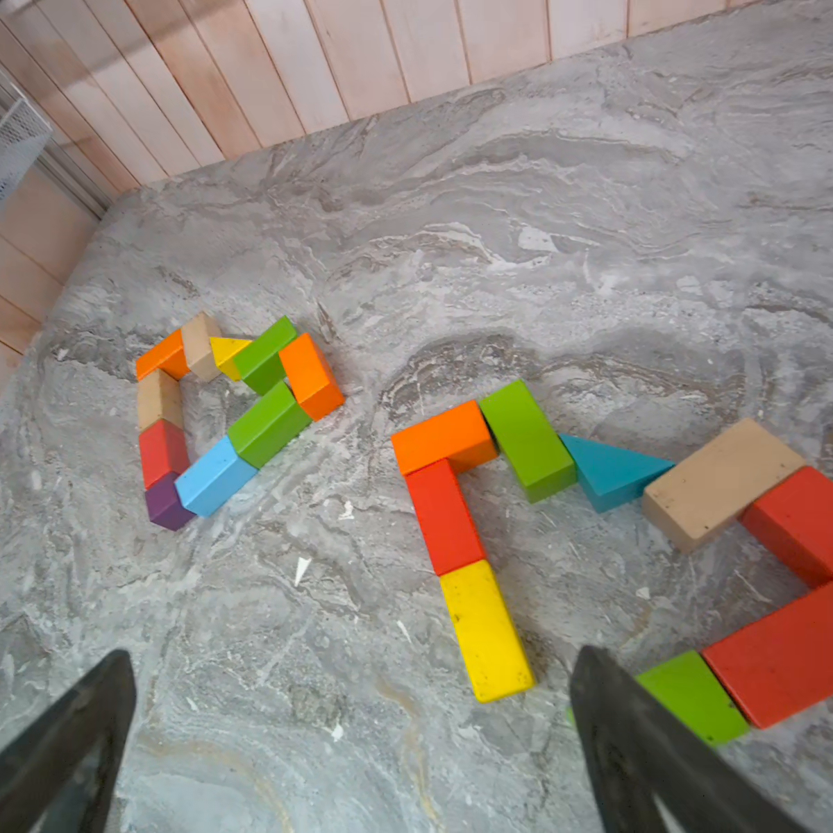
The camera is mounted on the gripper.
The z-distance from the camera to the orange brick seen at (455, 438) is 11.5 in.
For the yellow brick seen at (487, 637), the width is 1.1 in.
The maximum extent of the green brick seen at (274, 421) is roughly 2.3 in.
Between the green brick seen at (274, 421) and the yellow brick seen at (487, 637), the object deeper in the scene is the green brick.
The z-distance from the camera to the green block seen at (524, 432) is 10.8 in.
The green block seen at (524, 432) is approximately 1.2 in in width.
